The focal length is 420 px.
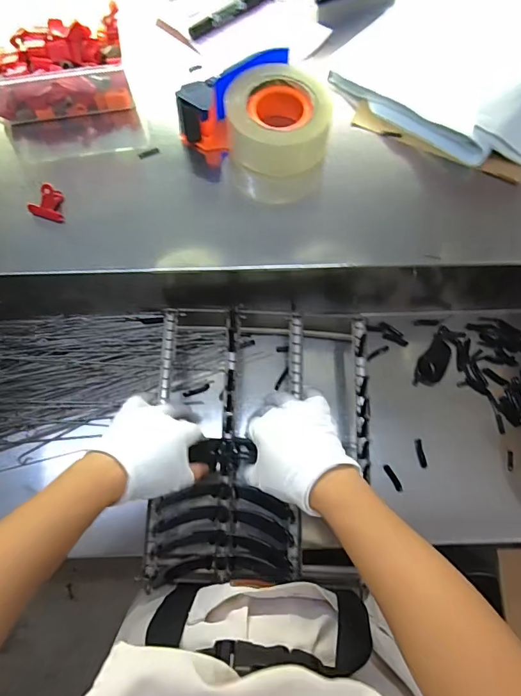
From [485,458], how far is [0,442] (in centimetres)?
62.6

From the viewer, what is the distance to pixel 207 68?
0.56m

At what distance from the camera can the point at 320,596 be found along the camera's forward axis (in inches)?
14.85

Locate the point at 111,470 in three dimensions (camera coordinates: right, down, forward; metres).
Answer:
(-0.124, 0.102, 0.354)

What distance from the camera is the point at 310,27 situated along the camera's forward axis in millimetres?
583

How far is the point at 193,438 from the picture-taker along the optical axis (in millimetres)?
434

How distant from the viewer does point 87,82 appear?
504mm

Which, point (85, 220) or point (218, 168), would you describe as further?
point (85, 220)

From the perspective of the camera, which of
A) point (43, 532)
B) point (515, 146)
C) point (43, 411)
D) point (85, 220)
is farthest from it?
point (85, 220)

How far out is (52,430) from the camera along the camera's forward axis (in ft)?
1.80

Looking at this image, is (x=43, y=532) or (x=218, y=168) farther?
(x=218, y=168)

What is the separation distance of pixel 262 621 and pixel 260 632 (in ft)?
0.04

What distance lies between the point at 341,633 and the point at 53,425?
1.359 ft

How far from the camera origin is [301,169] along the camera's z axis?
52.4 cm

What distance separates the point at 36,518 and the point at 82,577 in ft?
3.45

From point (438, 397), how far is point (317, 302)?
0.689ft

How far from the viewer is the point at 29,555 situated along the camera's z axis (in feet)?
0.98

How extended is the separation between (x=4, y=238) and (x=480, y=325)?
66.1cm

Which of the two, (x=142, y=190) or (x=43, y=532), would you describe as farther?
(x=142, y=190)

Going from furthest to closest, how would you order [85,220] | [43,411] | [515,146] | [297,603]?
[85,220] → [43,411] → [515,146] → [297,603]

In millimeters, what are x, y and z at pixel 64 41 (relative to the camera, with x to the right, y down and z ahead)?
(-236, -368, 509)

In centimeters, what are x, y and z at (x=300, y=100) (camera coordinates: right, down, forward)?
(4.6, -28.4, 48.8)

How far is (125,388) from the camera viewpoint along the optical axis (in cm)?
56.5
